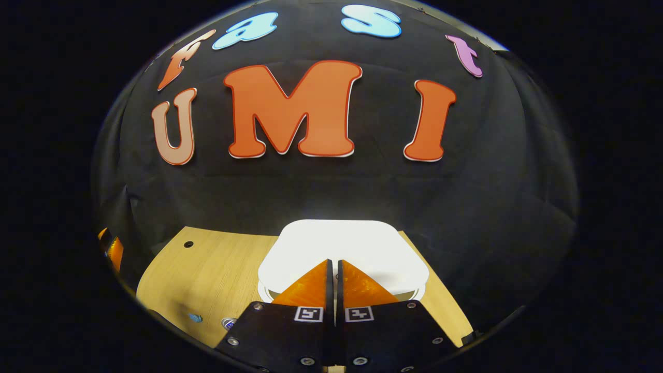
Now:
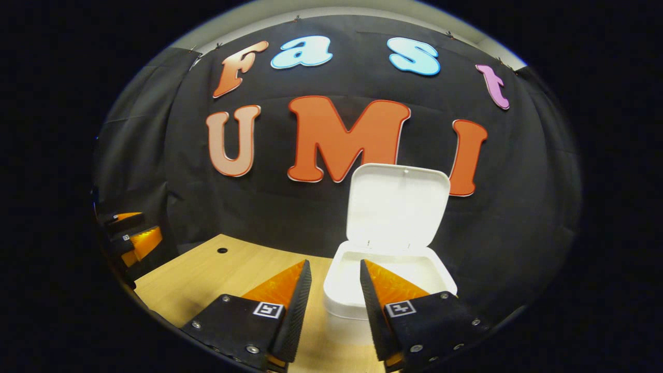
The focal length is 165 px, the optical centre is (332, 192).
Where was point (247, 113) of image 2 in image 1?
[185, 97]
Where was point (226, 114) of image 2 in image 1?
[167, 103]
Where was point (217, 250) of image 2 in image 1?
[184, 245]
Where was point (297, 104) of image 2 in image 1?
[232, 78]
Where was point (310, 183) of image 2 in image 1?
[254, 158]
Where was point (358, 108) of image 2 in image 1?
[299, 71]
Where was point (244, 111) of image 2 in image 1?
[182, 96]
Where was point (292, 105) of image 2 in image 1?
[226, 80]
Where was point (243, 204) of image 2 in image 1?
[196, 192]
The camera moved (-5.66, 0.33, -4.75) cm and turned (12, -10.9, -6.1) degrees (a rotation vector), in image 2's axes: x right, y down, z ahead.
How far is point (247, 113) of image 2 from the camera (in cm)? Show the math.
Match in image 1: (185, 97)
Lens distortion: too large to triangulate
Depth by eye ≈ 44.5 cm
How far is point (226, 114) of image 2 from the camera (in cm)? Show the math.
Match in image 1: (167, 103)
Lens distortion: too large to triangulate
Depth by eye ≈ 45.4 cm
